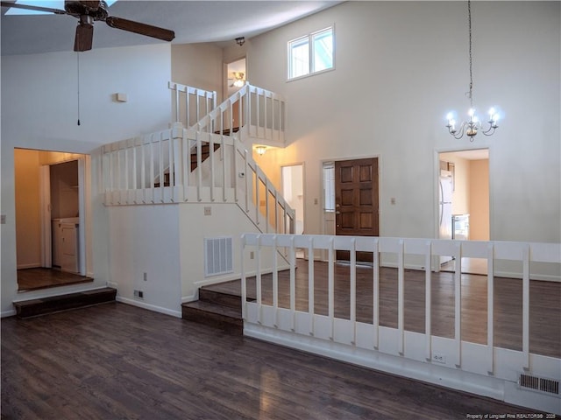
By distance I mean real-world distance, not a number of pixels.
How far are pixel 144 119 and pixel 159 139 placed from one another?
1737 millimetres

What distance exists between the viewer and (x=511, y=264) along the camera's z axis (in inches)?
227

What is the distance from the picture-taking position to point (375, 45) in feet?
22.9

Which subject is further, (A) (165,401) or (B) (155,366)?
(B) (155,366)

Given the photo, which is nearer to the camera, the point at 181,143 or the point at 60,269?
the point at 181,143

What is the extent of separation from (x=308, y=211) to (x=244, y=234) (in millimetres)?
4106

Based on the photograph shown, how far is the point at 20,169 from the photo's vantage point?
7.14 metres

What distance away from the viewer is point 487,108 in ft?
19.3

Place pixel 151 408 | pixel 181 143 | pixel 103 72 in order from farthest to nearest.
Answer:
pixel 103 72, pixel 181 143, pixel 151 408

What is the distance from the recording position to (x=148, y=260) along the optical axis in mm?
5320

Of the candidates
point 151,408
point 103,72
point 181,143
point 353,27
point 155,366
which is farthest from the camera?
point 353,27

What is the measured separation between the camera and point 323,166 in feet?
25.5

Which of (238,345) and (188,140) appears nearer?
(238,345)

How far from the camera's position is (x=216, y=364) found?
333cm

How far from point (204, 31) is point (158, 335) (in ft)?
14.8

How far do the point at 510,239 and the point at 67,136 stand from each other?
21.8 feet

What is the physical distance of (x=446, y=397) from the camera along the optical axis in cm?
266

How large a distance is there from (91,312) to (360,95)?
5647mm

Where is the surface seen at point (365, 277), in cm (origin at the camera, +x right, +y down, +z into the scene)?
(128, 103, 592)

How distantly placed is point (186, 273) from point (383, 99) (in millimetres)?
4537

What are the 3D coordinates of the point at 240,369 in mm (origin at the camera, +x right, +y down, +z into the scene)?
(-328, 1316, 3207)

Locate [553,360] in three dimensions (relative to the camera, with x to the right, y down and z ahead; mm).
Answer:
(1702, 937, 2430)

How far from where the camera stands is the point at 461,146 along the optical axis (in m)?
6.06
